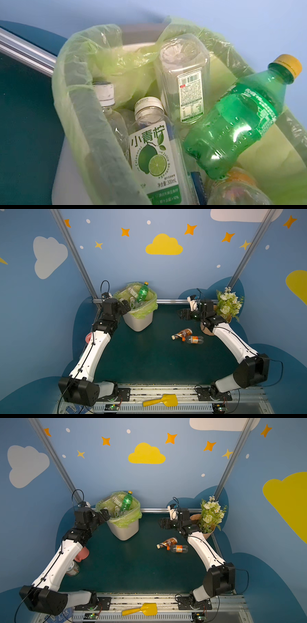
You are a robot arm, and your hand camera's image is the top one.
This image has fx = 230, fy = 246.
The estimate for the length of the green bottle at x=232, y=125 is 0.159 meters.
